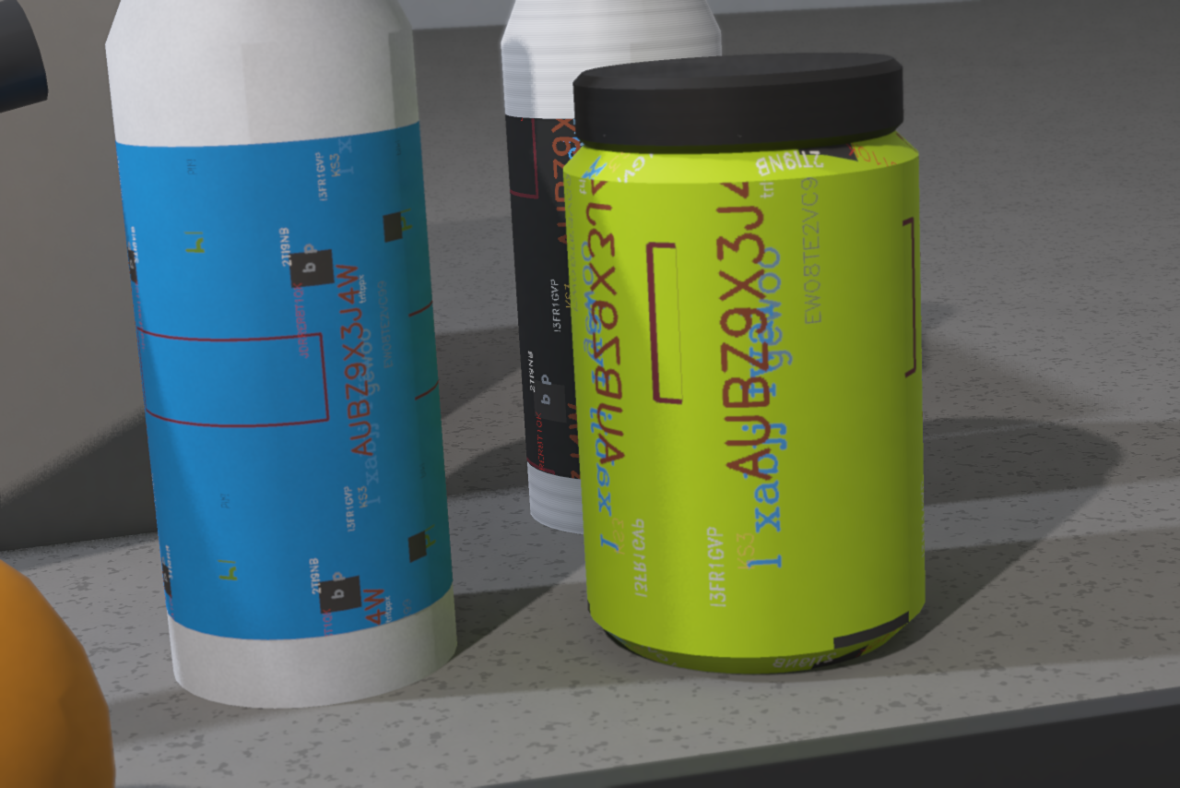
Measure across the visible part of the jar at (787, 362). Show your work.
Actual size ~ 7.3 cm
Opposite edges: (574, 366), (921, 360)
Size in pixels = sqrt((921 - 574)**2 + (366 - 360)**2) = 347 px
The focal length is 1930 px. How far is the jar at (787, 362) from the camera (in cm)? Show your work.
Depth = focal length * actual size / size in pixels = 1930 * 7.3 / 347 = 40.6 cm
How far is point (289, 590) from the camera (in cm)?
39.3
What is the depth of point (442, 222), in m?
1.094
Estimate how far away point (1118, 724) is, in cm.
30.5
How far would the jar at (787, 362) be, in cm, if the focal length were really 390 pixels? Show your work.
Depth = focal length * actual size / size in pixels = 390 * 7.3 / 347 = 8.2 cm
